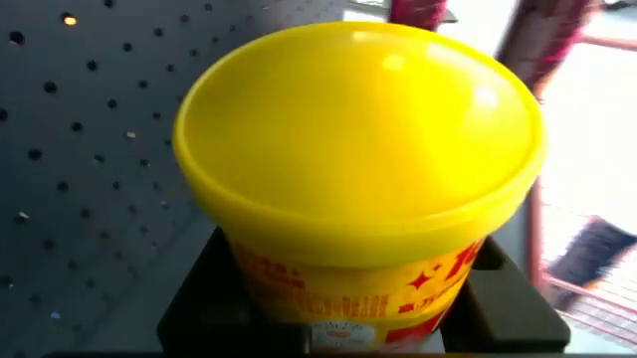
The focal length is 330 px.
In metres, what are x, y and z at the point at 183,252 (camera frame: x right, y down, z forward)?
(-0.118, 0.057, 0.283)

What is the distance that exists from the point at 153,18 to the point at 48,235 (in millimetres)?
155

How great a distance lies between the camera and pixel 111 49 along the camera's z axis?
199 mm

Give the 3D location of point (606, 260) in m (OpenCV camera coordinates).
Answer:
(0.416, 0.106, 0.469)

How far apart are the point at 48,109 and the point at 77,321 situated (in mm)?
147

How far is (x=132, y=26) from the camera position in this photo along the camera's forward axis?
0.21 m

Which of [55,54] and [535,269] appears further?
[535,269]

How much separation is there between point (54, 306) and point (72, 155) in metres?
0.10

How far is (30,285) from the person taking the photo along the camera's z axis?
7.63 inches

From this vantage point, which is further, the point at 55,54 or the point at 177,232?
the point at 177,232

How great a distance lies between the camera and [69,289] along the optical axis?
21.5 centimetres

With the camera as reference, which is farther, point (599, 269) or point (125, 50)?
point (599, 269)

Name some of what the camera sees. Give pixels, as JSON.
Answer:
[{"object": "red can", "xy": [359, 149]}]

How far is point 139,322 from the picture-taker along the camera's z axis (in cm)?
24.2

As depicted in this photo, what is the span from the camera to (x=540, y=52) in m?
0.29

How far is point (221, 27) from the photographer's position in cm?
28.1

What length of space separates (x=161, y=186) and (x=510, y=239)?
11.84 inches

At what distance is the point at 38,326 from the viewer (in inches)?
8.04
